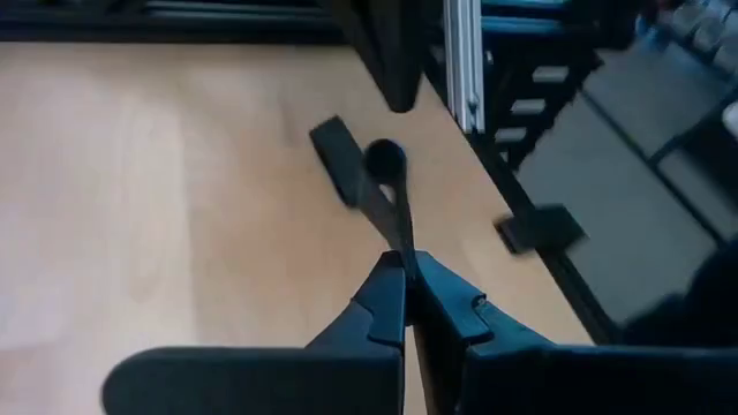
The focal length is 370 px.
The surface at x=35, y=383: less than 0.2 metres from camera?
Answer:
yep
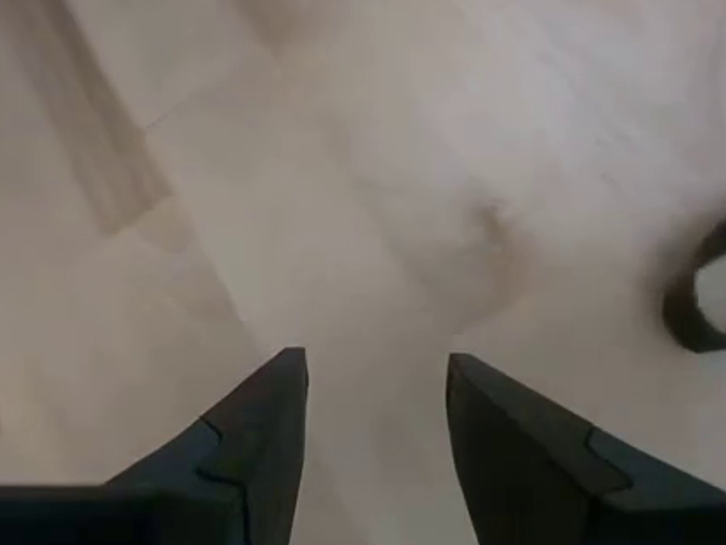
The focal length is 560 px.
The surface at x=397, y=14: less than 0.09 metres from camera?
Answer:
nope
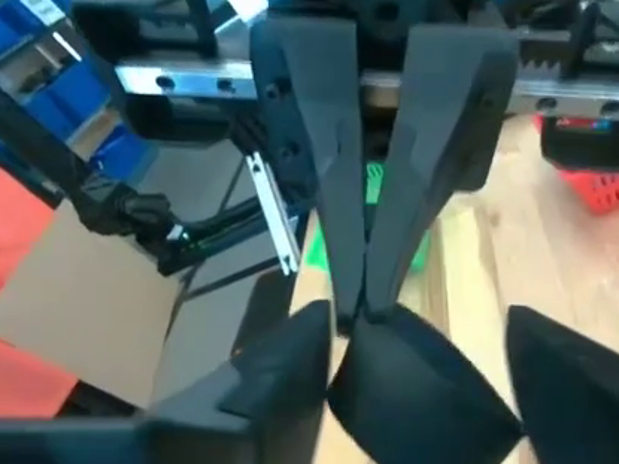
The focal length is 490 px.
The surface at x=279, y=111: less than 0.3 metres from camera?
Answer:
yep
